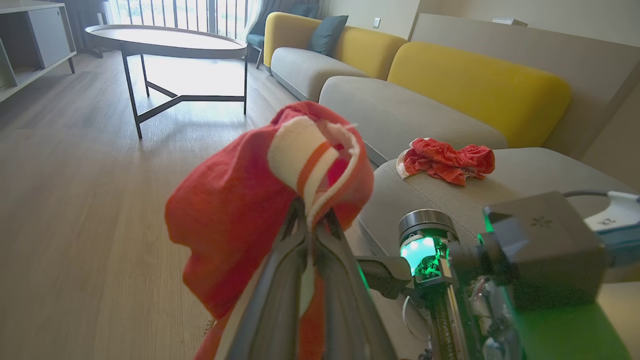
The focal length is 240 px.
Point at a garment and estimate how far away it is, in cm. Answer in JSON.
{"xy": [450, 164], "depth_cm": 63.7}
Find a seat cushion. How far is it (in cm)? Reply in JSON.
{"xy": [303, 68], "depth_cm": 207.2}
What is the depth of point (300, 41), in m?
2.770
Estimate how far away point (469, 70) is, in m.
1.435
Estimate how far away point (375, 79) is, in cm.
177.4
